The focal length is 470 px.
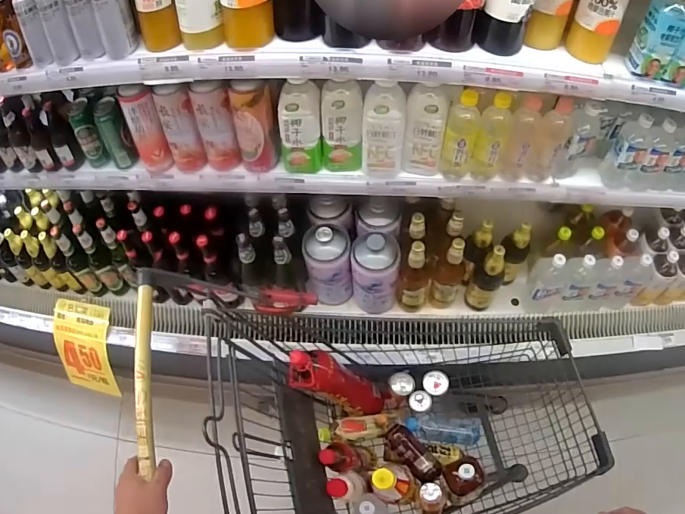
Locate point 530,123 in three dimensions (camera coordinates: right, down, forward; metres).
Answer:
(0.339, -0.246, 0.777)

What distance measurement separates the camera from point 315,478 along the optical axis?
2.688 ft

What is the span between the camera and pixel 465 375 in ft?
3.535

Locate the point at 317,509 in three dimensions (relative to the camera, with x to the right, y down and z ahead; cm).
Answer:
(-7.3, 46.8, 78.0)

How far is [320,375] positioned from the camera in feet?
2.965

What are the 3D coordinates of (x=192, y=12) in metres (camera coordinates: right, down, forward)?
(-0.255, -0.363, 0.627)

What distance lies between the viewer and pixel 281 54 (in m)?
0.668

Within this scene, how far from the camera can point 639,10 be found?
57.4 centimetres

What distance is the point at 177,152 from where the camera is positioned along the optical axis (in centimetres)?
90.1

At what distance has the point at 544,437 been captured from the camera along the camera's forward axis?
95.4 cm

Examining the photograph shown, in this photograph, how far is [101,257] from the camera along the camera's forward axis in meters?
1.071

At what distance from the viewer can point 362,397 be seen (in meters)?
0.978

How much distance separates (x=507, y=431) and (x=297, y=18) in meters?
0.983
